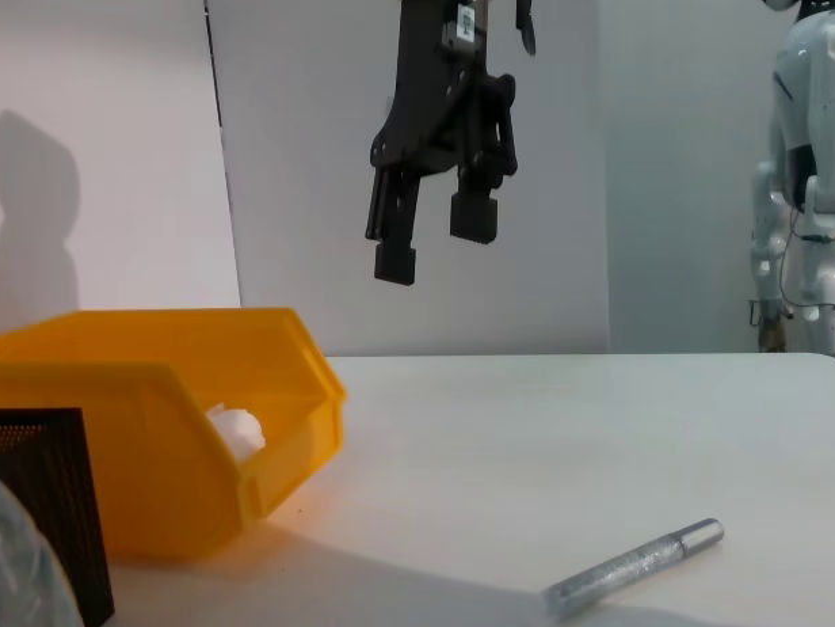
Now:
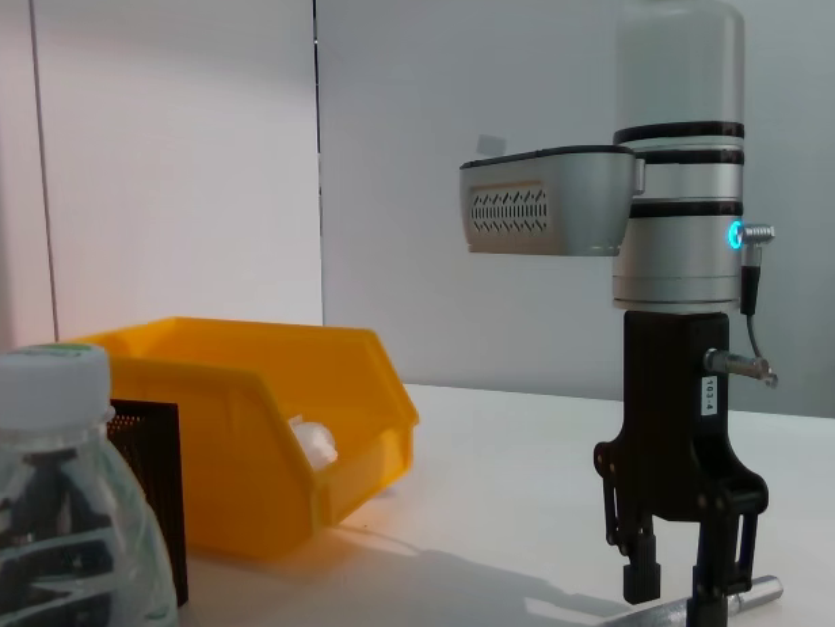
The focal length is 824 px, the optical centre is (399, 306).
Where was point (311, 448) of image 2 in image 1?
[235, 438]
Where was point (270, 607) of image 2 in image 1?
[204, 610]
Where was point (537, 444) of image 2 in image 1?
[469, 407]
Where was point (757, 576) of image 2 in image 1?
[694, 521]
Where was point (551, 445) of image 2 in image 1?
[482, 407]
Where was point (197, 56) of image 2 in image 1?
[74, 29]
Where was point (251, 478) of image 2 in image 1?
[172, 476]
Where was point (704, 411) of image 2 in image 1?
moved
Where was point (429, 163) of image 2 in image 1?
[335, 129]
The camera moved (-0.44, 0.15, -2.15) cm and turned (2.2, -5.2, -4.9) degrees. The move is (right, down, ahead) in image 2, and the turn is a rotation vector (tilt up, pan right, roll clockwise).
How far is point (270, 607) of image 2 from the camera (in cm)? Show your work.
Match in image 1: (204, 610)
Lens distortion: small
With the camera's turn undone = (204, 610) rotated by (-2.2, 5.2, 4.9) degrees = (253, 626)
Disparity in y = 626 - 607 = 19 px
Pixels from centre = 626 - 306 = 320 px
Depth = (focal length · move down - pixels from centre · move ahead) / disparity = (824 · 0.15 - 320 · (-2.15)) / 19 = (123.6 - (-688)) / 19 = 811.6 / 19 = 42.7 cm
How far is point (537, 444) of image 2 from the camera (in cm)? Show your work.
Match in image 1: (469, 407)
Lens distortion: small
With the camera's turn undone = (469, 407) rotated by (-2.2, 5.2, 4.9) degrees = (535, 450)
Disparity in y = 450 - 444 = 6 px, too small to triangulate
Depth ≈ 69.5 cm
